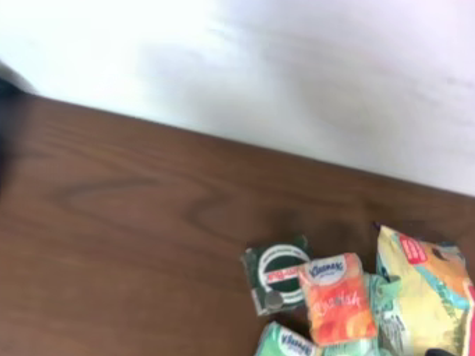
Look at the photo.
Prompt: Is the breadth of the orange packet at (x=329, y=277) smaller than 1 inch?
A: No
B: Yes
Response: A

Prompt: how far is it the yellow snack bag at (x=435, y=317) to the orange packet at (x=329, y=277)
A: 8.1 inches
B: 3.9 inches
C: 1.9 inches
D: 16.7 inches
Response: B

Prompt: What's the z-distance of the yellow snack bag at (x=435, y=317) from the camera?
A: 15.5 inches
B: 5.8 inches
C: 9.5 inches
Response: A

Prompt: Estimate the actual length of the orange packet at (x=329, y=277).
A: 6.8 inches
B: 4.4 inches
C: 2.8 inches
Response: C

